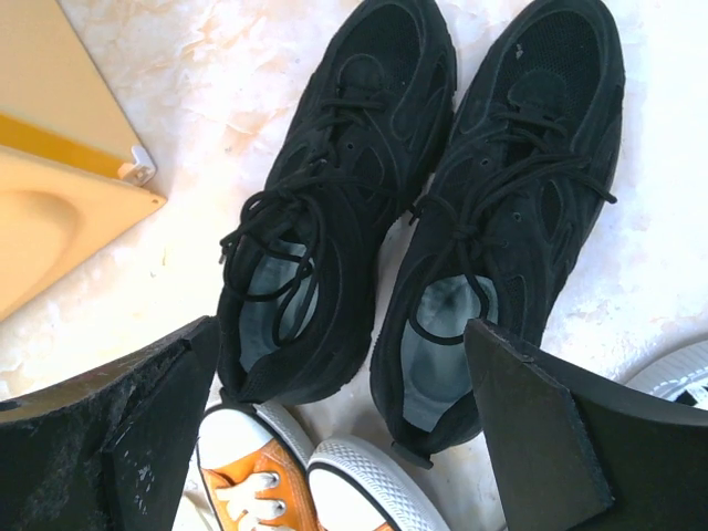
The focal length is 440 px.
| the point at column 387, row 83 range from camera (centimeters) | 25.1 |
| the point at column 667, row 299 to the point at column 113, row 264 dist (centimeters) | 42.3 |
| more distant: the point at column 113, row 264 or the point at column 249, row 301 | point at column 113, row 264 |
| d(the point at column 284, row 352, the point at column 249, row 301) (centimeters) | 4.1 |
